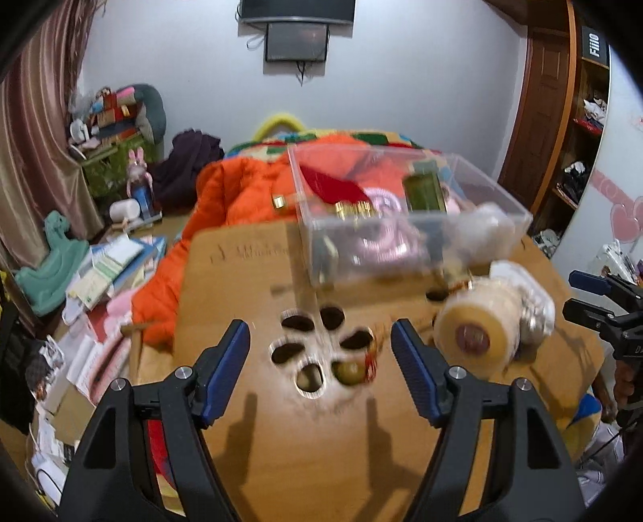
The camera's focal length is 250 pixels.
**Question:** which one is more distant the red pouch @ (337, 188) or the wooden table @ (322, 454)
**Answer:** the red pouch

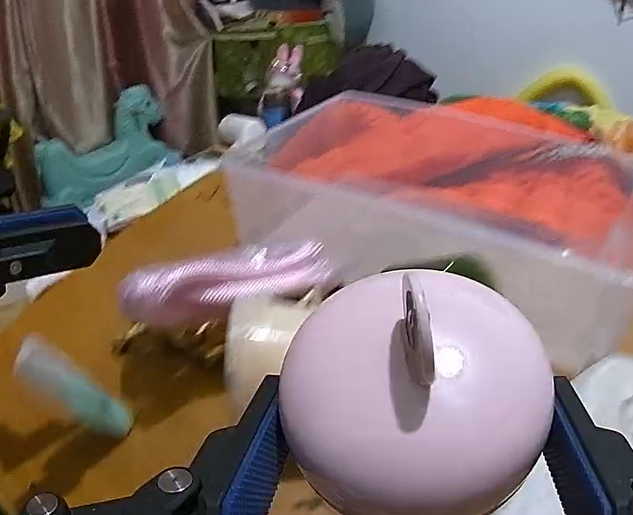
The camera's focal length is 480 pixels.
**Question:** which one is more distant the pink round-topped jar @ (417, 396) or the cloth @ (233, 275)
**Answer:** the cloth

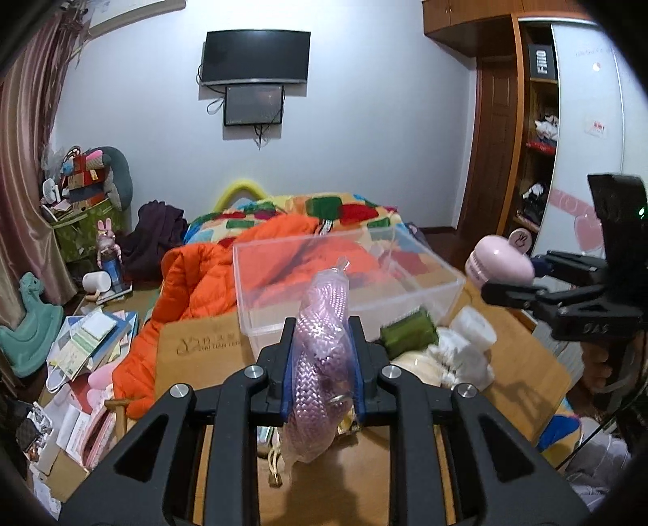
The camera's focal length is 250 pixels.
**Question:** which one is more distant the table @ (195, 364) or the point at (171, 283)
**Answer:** the point at (171, 283)

